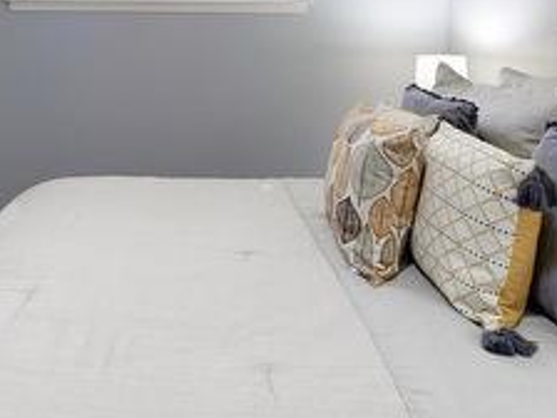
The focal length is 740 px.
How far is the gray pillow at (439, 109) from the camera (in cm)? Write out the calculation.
Edges: (402, 92), (477, 120)
True size ≈ 22.8 cm
Apparent size = sqrt((477 - 402)^2 + (120 - 92)^2) = 80 px
Distance from the camera = focal length * true size / apparent size = 740 * 22.8 / 80 = 210.9 cm
